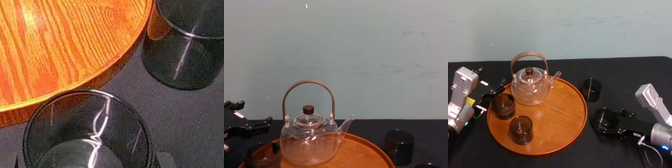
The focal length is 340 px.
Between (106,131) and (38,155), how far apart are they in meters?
0.046

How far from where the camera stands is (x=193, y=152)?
243 mm

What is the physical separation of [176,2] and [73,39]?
0.092 m

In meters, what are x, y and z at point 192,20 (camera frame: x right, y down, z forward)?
(0.069, -0.056, 0.296)

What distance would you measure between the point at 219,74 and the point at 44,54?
147 mm

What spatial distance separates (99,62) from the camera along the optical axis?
27.9 cm

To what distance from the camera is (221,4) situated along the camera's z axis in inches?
10.80

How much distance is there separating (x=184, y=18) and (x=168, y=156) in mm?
152

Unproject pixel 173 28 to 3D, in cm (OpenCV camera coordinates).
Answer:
(4.2, -3.9, 23.9)

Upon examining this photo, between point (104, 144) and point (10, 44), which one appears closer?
point (104, 144)

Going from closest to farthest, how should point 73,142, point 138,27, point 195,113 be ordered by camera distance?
point 73,142 → point 195,113 → point 138,27

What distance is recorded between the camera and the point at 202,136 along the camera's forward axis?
0.825ft

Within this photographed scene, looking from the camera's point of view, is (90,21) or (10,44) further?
(90,21)

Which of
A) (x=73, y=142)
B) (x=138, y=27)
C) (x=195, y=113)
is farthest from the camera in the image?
(x=138, y=27)

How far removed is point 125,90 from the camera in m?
0.270

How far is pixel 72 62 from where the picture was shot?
276 millimetres

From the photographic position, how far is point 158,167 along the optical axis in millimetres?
176

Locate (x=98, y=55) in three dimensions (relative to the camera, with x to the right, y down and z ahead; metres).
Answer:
(-0.012, -0.025, 0.284)

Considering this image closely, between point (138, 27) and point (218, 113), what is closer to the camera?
point (218, 113)

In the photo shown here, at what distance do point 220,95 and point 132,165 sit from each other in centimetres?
10.8

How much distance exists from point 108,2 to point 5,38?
107 millimetres

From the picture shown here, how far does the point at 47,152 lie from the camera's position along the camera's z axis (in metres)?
0.221

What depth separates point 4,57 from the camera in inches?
10.65
